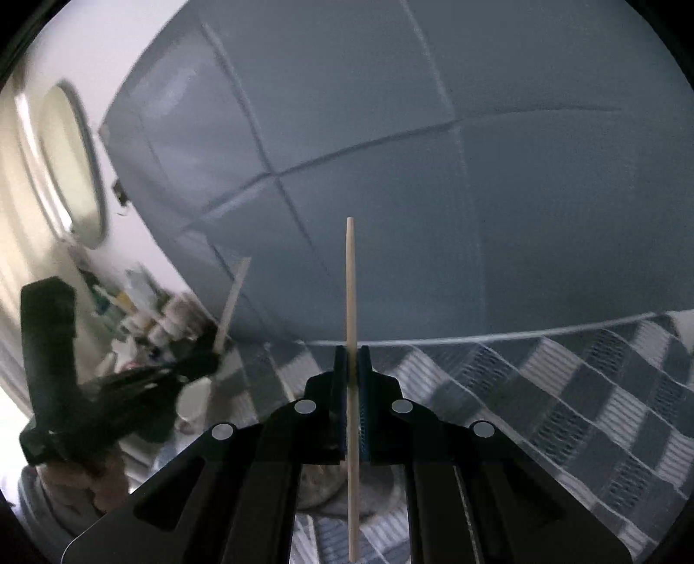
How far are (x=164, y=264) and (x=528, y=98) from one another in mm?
709

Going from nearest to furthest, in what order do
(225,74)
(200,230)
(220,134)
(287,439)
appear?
(287,439) < (225,74) < (220,134) < (200,230)

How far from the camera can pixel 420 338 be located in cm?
41.6

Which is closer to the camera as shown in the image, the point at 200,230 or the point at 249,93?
the point at 249,93

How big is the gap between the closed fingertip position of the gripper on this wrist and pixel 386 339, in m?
0.327

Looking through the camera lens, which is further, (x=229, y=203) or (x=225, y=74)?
(x=229, y=203)

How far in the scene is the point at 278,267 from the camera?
15.72 inches

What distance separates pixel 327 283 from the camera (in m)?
0.390

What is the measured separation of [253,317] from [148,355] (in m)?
0.397

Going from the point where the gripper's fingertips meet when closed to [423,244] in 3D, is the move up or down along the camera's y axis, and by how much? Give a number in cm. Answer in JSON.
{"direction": "up", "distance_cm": 8.8}

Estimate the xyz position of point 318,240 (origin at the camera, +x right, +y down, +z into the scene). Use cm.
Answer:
(-3.5, -6.3, 34.0)

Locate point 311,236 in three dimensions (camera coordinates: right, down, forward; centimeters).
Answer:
(-4.4, -6.8, 33.9)

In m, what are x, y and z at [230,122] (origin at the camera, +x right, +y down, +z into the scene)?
(-0.139, -0.202, 0.257)

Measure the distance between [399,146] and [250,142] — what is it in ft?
0.571

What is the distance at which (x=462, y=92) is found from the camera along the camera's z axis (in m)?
0.174

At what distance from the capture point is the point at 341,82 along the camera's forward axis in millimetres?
200

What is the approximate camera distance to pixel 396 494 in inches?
9.74

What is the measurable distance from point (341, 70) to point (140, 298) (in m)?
0.732

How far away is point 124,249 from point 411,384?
0.780 meters

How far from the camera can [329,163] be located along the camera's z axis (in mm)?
264

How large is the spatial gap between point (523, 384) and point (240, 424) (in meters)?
0.470

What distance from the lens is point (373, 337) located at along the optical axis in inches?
17.82

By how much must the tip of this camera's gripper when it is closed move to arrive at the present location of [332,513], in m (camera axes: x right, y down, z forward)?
(-0.011, 0.150, 0.035)

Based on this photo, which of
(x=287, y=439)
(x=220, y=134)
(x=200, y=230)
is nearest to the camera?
(x=287, y=439)

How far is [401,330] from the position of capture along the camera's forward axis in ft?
1.369

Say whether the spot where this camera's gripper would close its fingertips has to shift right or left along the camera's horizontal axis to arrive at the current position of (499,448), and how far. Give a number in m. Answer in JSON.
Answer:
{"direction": "right", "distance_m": 0.042}

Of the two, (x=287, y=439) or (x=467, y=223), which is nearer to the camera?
(x=287, y=439)
